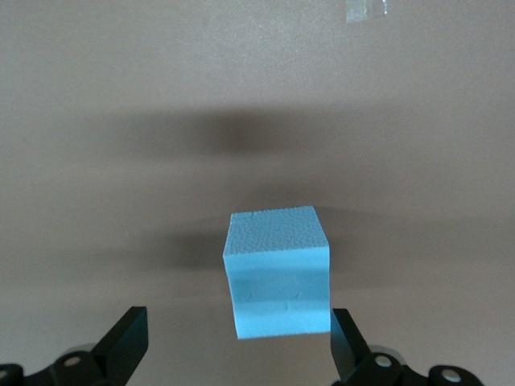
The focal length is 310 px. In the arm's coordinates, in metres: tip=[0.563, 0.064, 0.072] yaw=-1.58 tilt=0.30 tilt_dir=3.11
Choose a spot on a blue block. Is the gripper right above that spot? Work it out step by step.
Blue block: at (279, 272)
Where the gripper would land: (242, 291)
Offset right in the picture ≈ 0.022 m
Offset up in the picture ≈ 0.012 m
Picture right, in the arm's axes = (cos(yaw), sin(yaw)) = (cos(-1.58), sin(-1.58)) = (-0.009, -1.000)
Picture up, in the arm's axes = (-sin(yaw), cos(yaw)) = (1.000, -0.009)
Move = offset right * picture right + offset up * picture up = 0.022 * (-0.009, -1.000) + 0.012 * (1.000, -0.009) = (0.012, -0.022) m
Target = tip + move = (0.563, 0.064) + (0.012, -0.022) = (0.575, 0.042) m
Length of the move = sqrt(0.012^2 + (-0.022)^2) = 0.025 m
Lined up (within 0.02 m)? 0.025 >= 0.02, so no
